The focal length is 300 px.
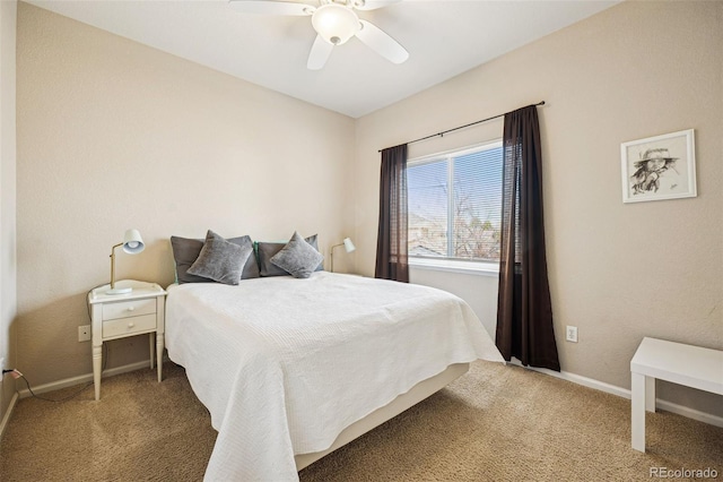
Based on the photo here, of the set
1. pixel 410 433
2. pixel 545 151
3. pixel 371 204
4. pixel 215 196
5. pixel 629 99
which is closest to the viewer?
pixel 410 433

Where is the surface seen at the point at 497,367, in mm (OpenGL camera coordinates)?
(1153, -1067, -2566)

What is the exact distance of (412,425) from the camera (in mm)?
1771

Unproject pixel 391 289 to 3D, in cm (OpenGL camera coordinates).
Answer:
(22, -36, -226)

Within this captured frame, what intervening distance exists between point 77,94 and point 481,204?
3.48 meters

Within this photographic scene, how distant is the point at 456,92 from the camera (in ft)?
10.0

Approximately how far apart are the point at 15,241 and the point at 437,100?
3.69m

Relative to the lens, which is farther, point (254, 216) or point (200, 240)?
point (254, 216)

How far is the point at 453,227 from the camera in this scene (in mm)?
3213

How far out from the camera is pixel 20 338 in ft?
6.84

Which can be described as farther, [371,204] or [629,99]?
[371,204]

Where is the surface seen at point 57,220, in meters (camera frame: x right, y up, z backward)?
(-2.22, 0.15, -2.21)

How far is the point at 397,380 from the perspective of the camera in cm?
159

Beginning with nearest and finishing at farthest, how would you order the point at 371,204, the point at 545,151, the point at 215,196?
the point at 545,151 → the point at 215,196 → the point at 371,204

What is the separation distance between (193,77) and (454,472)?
11.8ft

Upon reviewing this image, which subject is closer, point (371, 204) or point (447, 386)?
point (447, 386)

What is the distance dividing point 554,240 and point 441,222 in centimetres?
114

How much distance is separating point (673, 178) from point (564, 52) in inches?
48.4

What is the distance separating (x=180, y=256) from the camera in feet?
8.38

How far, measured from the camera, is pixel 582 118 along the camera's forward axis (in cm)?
228

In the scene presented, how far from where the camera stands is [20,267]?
6.84 feet

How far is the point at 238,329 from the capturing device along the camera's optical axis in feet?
4.55

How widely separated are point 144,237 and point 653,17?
4054 millimetres
